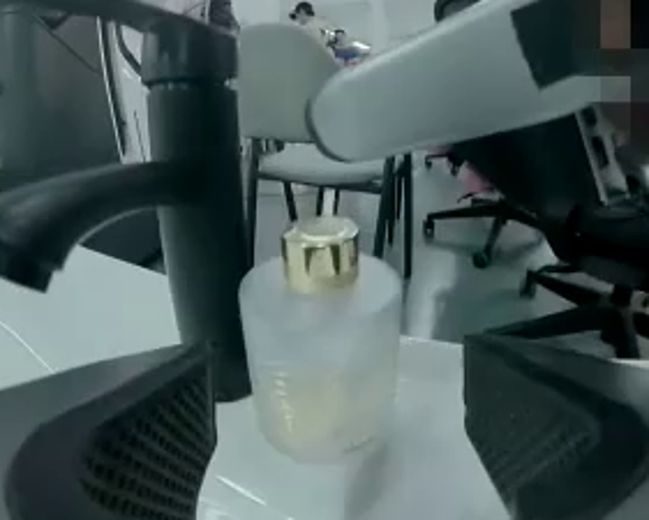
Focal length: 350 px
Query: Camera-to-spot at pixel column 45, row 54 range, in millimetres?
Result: About 726 millimeters from the camera.
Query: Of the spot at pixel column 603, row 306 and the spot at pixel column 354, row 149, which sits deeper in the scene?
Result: the spot at pixel column 603, row 306
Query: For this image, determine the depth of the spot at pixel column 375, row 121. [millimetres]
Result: The depth is 84 millimeters.
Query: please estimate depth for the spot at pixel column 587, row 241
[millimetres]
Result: It's roughly 517 millimeters from the lens.
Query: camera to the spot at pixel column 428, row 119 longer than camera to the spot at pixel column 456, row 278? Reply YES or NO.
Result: NO
